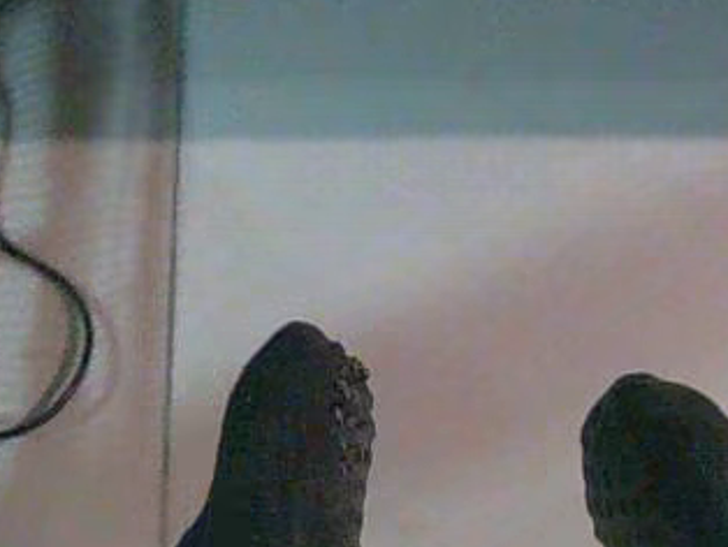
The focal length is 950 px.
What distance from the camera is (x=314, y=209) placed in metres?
0.658

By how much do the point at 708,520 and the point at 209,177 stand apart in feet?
2.021

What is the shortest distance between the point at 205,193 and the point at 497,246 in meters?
0.206

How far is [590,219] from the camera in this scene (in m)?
0.648

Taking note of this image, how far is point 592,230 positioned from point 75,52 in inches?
15.12

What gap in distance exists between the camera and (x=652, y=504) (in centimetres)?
7.9

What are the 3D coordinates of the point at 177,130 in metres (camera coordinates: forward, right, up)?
(0.672, -0.130, 0.097)

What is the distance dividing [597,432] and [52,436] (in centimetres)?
57.5

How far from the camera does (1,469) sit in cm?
60.7

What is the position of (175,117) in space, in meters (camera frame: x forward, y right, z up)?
(0.674, -0.132, 0.107)

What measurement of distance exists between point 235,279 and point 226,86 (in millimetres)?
141

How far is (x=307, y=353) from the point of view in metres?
0.094

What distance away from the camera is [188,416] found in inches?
24.46

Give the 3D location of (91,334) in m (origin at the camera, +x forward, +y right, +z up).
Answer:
(0.631, -0.182, -0.043)

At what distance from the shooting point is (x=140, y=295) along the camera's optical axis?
25.27 inches

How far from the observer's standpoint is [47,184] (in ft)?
2.166

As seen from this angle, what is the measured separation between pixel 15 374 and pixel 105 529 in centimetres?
11.9

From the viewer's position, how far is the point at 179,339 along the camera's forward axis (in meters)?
0.635
